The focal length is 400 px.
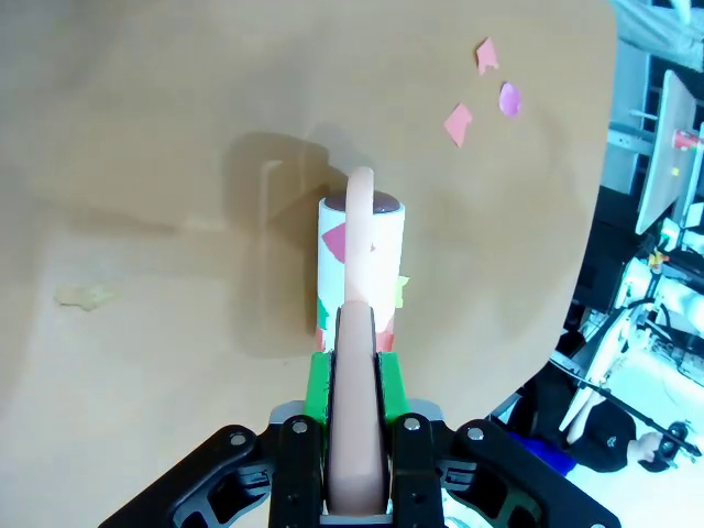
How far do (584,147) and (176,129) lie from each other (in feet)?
1.523

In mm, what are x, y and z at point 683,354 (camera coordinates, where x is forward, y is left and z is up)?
(3095, -3515, -890)

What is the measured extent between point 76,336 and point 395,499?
0.547ft

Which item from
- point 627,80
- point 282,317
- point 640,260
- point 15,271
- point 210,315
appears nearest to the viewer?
point 15,271

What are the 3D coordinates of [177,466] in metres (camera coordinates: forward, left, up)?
(0.087, 0.044, -0.050)

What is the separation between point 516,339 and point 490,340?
0.267ft

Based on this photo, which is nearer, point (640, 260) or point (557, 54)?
point (557, 54)

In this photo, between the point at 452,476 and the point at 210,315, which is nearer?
the point at 452,476

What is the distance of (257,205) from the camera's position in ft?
0.655

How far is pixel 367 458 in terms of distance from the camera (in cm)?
10.3

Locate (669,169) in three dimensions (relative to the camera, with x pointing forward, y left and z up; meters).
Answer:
(1.223, -1.301, 0.410)

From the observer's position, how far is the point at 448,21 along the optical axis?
224mm

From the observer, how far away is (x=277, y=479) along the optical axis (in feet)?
0.282

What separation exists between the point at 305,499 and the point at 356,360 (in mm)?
64

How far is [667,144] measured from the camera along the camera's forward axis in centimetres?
108.0

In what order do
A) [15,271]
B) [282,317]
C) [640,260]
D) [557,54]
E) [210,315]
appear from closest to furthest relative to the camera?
[15,271]
[210,315]
[282,317]
[557,54]
[640,260]

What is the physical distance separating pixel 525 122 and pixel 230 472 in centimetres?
35.1

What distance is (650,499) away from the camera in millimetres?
1622

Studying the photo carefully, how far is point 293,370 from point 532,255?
1.024ft

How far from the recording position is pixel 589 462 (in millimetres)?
1763

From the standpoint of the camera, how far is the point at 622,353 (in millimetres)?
1773

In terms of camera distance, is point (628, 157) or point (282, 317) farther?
point (628, 157)

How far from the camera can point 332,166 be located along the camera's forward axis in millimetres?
219
